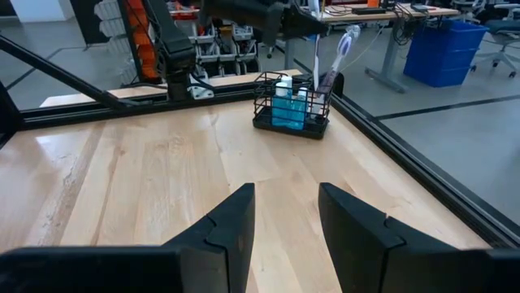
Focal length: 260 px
Would a 22 centimetres advance of the TCP along its approach vector fall short of the blue bottle at x=298, y=105? Answer yes or no. yes
The blue bottle at x=298, y=105, left of the hand or right of it? right
remaining end effector advance to the white cap at x=280, y=90 in centimetres? Roughly is fine. Write numbers in words. forty-three centimetres
